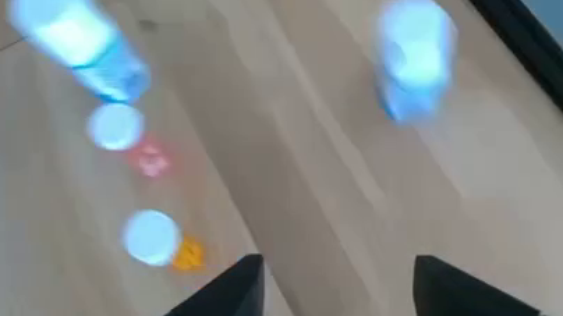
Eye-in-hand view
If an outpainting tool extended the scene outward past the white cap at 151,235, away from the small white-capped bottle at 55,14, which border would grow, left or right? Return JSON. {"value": "right"}
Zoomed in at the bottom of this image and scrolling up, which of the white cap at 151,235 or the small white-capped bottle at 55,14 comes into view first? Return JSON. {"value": "the white cap"}
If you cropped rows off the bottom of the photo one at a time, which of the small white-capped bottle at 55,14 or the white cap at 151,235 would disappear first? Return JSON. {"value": "the white cap"}
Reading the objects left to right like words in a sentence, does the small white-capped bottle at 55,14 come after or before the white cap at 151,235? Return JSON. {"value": "before"}
